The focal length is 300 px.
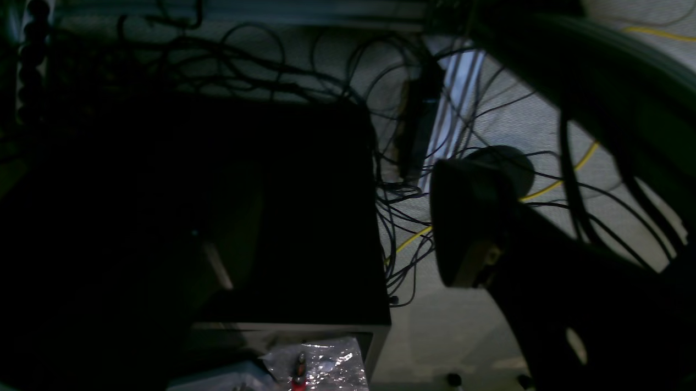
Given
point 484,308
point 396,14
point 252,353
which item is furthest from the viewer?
point 484,308

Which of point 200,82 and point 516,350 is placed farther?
point 516,350

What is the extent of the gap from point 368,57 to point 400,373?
1.32 m

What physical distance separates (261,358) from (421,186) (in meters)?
0.53

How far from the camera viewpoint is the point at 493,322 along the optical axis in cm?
110.3

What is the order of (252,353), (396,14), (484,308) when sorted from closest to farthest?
1. (252,353)
2. (396,14)
3. (484,308)

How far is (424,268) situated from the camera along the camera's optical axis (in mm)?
940

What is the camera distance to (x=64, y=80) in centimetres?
62.1

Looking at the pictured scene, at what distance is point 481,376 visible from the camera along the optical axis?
1343 millimetres

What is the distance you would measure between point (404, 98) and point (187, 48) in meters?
0.44

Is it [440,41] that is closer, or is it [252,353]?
[252,353]

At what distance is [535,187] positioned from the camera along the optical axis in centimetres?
72.5

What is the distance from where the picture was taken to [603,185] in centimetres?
81.4

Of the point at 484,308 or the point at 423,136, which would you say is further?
the point at 484,308

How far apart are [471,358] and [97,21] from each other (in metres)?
1.59

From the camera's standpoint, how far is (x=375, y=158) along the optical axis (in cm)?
71.5

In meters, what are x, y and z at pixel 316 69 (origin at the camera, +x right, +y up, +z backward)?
(-0.063, 0.256, -0.609)

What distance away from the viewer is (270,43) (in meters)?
0.58

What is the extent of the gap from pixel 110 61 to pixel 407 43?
1.924 ft

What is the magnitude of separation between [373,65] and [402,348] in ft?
3.59

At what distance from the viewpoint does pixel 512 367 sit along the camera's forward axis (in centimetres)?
129.9

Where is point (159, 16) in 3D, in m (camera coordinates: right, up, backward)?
(-0.342, 0.326, -0.548)

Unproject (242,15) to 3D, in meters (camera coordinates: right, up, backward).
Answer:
(-0.185, 0.315, -0.526)
